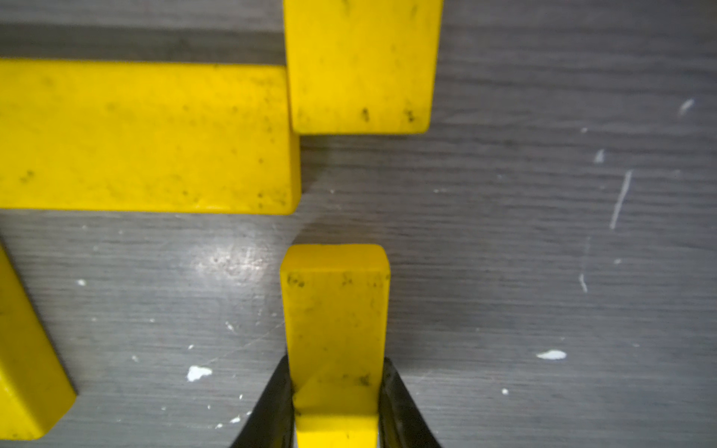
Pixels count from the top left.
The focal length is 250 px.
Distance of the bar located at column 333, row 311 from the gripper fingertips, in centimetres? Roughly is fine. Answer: 4 cm
